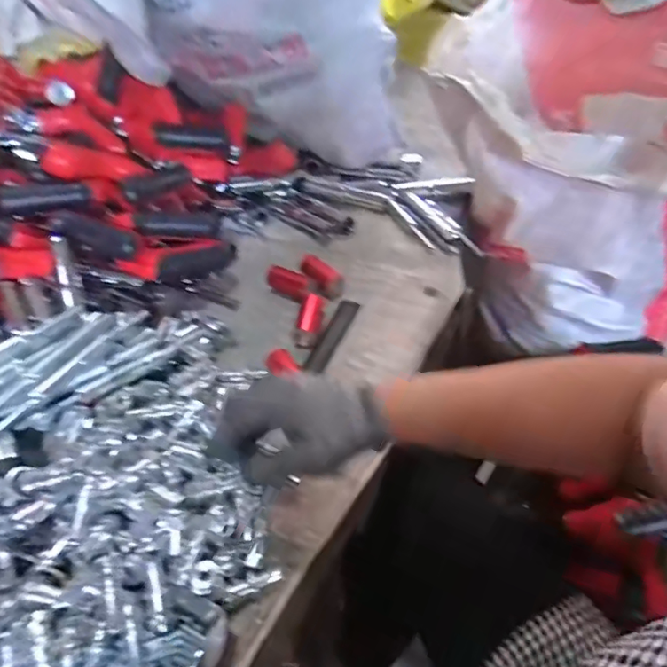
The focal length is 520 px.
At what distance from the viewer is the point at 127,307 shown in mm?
666

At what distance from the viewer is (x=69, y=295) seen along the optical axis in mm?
610

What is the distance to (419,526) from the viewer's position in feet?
1.893

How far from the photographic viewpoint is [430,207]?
0.774 meters

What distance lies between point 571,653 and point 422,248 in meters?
0.489

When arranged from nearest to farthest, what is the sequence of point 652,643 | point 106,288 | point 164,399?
point 652,643
point 164,399
point 106,288

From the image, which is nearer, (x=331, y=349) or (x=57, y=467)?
(x=57, y=467)

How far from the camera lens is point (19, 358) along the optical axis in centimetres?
49.5

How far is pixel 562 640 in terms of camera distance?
0.498 meters

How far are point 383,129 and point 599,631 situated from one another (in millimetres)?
743

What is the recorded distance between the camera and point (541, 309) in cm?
77.9

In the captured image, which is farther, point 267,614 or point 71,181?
point 71,181

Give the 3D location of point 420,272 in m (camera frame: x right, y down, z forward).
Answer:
(0.116, -0.080, 0.686)

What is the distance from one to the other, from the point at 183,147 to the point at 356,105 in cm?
28.5

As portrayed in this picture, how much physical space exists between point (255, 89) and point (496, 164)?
0.372 m

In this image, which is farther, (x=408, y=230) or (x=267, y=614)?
(x=408, y=230)

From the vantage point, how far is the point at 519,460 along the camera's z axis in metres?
0.421

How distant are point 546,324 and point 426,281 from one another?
247mm

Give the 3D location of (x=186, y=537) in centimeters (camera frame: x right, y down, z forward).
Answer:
(-11.9, 16.5, 42.1)

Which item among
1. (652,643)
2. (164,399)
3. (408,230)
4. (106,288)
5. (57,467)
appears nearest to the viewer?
(652,643)

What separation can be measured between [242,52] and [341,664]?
90.5 cm

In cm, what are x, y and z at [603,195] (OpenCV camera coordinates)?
(31.5, -16.1, 60.4)

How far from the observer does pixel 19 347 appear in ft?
1.632
